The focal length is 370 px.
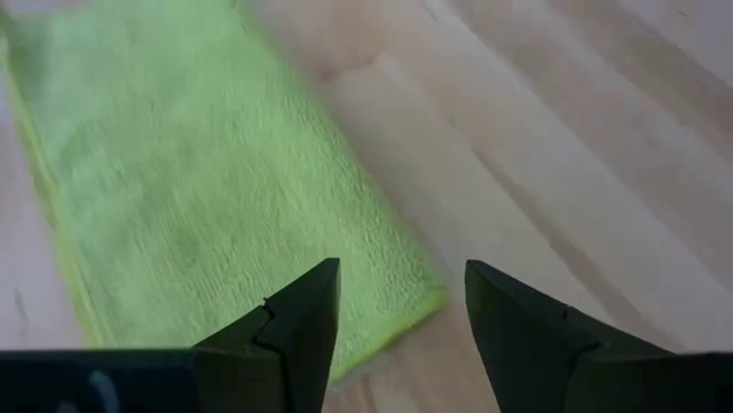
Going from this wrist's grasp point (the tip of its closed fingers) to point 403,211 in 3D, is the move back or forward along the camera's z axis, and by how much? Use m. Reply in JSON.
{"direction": "forward", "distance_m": 0.062}

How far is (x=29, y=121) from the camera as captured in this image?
0.691 feet

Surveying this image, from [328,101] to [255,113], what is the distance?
0.040 m

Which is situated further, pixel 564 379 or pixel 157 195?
pixel 157 195

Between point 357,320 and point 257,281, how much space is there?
50 millimetres

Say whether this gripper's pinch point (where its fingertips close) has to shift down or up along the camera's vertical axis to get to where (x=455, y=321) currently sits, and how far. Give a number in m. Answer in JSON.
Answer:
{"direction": "down", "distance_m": 0.028}

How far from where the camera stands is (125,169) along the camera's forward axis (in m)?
0.194

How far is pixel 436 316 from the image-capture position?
0.157 meters

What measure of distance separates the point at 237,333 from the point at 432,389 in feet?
0.354

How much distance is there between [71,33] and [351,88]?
0.611ft

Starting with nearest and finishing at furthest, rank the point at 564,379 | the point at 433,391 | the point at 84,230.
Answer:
the point at 564,379 → the point at 433,391 → the point at 84,230

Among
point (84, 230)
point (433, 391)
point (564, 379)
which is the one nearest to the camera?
point (564, 379)

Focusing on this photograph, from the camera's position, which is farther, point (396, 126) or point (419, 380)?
point (396, 126)

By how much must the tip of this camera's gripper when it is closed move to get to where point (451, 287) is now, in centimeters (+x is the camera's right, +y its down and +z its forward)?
(2.5, 1.4, 5.0)

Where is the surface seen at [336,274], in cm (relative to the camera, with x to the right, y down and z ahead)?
(-0.9, 1.7, 9.5)

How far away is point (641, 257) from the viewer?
15.4cm

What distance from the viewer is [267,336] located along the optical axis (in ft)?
0.202

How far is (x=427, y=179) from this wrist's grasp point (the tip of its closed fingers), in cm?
7.7

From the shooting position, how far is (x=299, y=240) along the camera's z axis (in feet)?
0.564

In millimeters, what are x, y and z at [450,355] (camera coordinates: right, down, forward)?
(33, 59, 150)

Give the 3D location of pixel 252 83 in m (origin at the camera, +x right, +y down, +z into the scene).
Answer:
(-0.066, -0.071, 0.206)

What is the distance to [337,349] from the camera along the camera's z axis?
154mm

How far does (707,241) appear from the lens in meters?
0.154

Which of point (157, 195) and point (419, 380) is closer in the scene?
point (419, 380)

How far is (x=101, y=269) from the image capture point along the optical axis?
0.576 ft

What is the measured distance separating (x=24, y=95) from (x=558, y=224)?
302 millimetres
